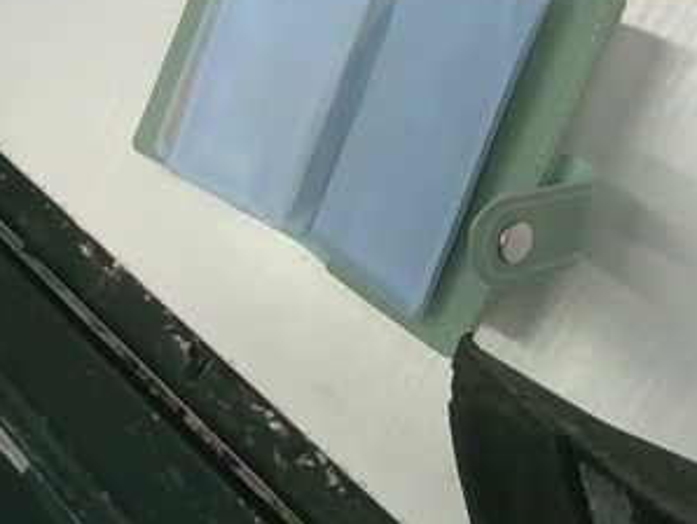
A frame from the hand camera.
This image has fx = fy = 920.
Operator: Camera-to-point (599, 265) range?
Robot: 265mm
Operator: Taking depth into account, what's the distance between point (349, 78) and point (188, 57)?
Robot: 68mm
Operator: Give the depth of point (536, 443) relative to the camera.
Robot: 111mm
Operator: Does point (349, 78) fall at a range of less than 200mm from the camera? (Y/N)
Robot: N
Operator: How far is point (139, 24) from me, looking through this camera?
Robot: 344mm
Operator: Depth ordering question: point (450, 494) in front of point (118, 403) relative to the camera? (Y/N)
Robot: Y
